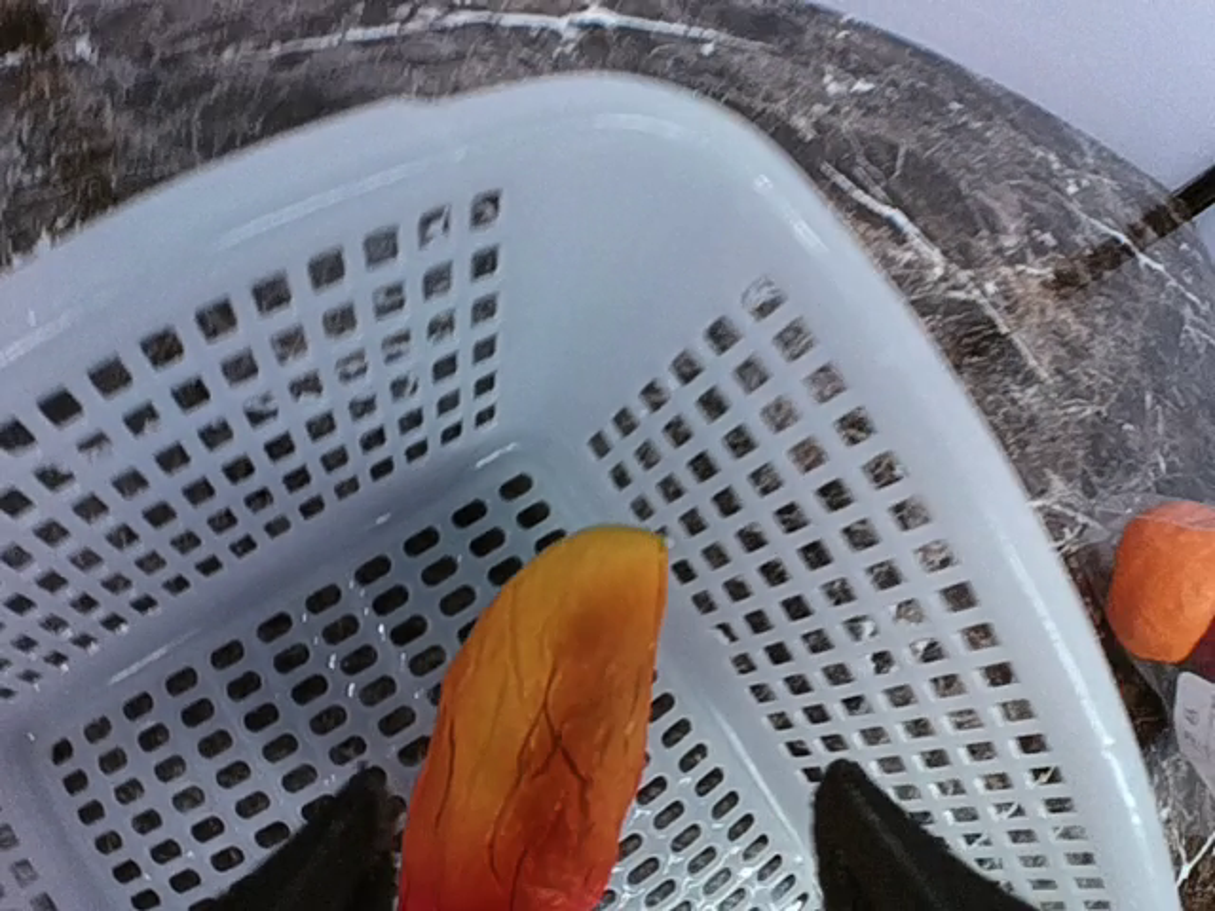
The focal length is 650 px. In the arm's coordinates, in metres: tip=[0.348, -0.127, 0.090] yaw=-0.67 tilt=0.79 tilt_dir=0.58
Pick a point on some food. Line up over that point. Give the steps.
Food: at (528, 779)
Going straight down, the gripper lands at: (568, 779)
Gap right in the image: about -0.008 m
Gap up in the image: about 0.000 m
Image right, in the arm's axes = (cos(yaw), sin(yaw)) = (cos(-0.67), sin(-0.67)) = (0.784, -0.621)
Image up, in the arm's axes = (-sin(yaw), cos(yaw)) = (0.621, 0.784)
Move = gap right * image right + gap up * image up = -0.008 * (0.784, -0.621) + 0.000 * (0.621, 0.784) = (-0.006, 0.005) m
Target = tip + move = (0.348, -0.127) + (-0.006, 0.005) = (0.342, -0.122) m
Length of the move = sqrt((-0.006)^2 + 0.005^2) = 0.008 m
Already lined up (within 0.02 m)? 0.008 < 0.02, so yes
